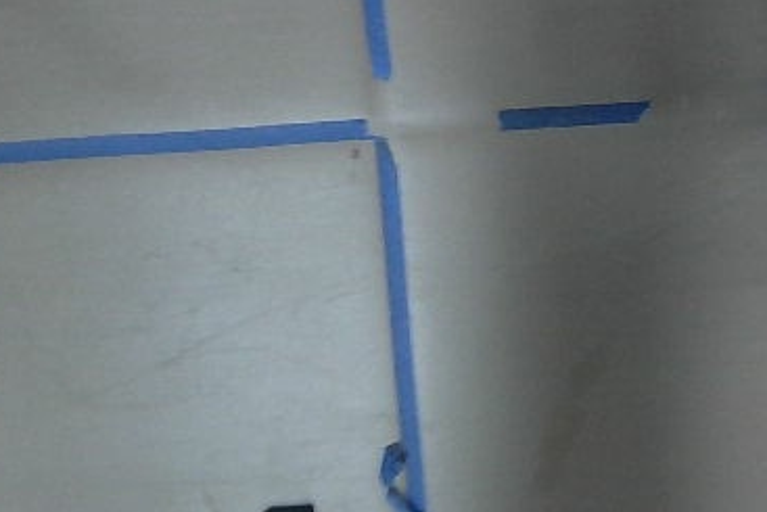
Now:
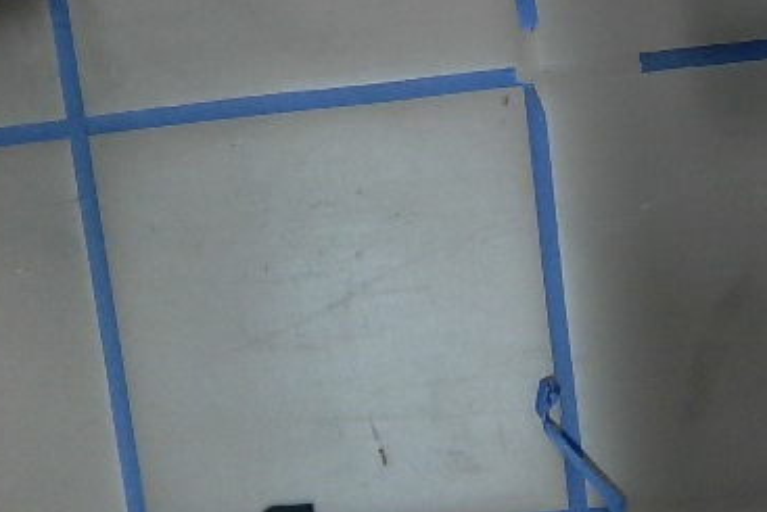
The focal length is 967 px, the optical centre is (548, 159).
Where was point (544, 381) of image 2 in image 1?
[390, 448]
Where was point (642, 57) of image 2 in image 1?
[501, 115]
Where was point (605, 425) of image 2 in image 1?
[453, 494]
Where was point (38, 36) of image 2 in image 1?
out of view
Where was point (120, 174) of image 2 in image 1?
out of view
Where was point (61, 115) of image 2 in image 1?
out of view
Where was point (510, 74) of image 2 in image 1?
[361, 126]
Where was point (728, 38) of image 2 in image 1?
[592, 98]
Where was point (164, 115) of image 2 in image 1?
out of view
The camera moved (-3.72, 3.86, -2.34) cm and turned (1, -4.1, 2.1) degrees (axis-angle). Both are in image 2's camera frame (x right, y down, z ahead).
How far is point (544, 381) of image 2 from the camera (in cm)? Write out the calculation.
In image 1: (390, 448)
Lens distortion: small
With the camera's turn undone = (390, 448) rotated by (-1, 4.1, -2.1) degrees = (471, 468)
Parallax in y = 468 − 381 = 87 px
Pixels from centre = 468 − 159 = 309 px
Depth = (focal length × move down − pixels from centre × move ahead) / parallax = (967 × 3.86 − 309 × (-2.34)) / 87 = (3732.62 − (-723.06)) / 87 = 4455.68 / 87 = 51.2 cm
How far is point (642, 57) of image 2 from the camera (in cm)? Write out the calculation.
In image 1: (501, 115)
Lens distortion: small
With the camera's turn undone = (501, 115) rotated by (-1, 4.1, -2.1) degrees = (569, 132)
Parallax in y = 132 − 57 = 75 px
Pixels from centre = 132 − 159 = -27 px
Depth = (focal length × move down − pixels from centre × move ahead) / parallax = (967 × 3.86 − (-27) × (-2.34)) / 75 = (3732.62 − 63.18) / 75 = 3669.44 / 75 = 48.9 cm
